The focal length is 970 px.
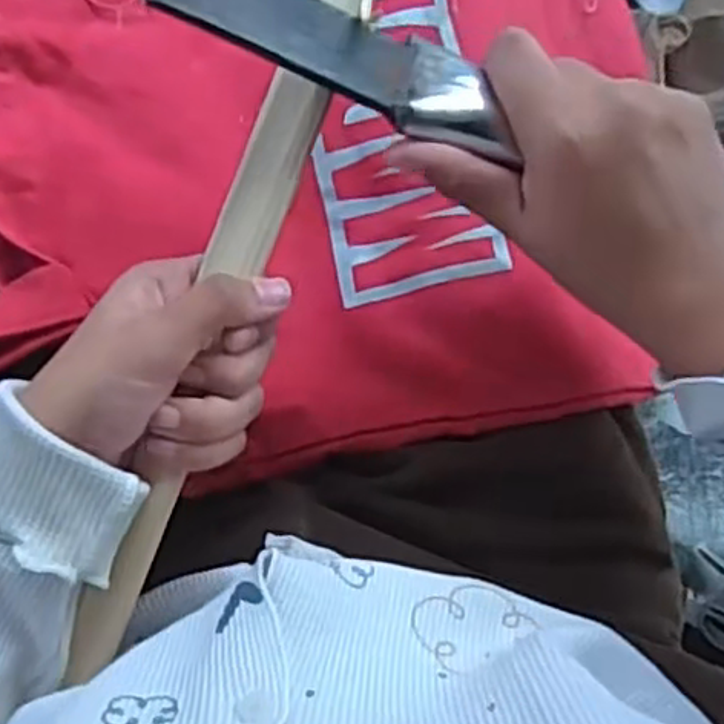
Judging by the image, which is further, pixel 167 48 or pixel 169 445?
pixel 167 48

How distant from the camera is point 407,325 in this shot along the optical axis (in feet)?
1.453

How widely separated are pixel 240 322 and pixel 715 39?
383mm

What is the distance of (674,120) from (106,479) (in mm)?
235

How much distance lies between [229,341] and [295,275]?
0.377 feet

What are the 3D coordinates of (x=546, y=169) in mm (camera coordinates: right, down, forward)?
(65, -67, 344)

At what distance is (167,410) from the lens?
1.119 feet

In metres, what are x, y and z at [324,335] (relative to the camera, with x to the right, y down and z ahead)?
(-0.018, -0.012, 0.445)

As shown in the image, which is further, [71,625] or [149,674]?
[71,625]

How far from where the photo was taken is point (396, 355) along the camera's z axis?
439 mm

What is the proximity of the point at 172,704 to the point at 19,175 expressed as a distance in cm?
23.7

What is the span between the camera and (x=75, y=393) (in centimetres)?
33.2

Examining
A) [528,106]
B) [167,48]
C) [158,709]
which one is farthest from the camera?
[167,48]

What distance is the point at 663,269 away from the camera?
0.350m

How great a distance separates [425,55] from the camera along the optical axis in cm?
35.6

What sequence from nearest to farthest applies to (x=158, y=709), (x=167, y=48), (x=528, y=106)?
(x=158, y=709) → (x=528, y=106) → (x=167, y=48)

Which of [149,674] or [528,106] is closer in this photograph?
[149,674]

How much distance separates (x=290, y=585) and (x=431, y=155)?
6.25 inches

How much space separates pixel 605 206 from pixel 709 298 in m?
0.050

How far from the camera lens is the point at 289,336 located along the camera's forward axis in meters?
0.444

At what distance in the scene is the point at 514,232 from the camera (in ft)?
1.188

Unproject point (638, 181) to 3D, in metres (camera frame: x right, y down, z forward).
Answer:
(0.096, -0.062, 0.341)

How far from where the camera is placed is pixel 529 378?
0.430 m
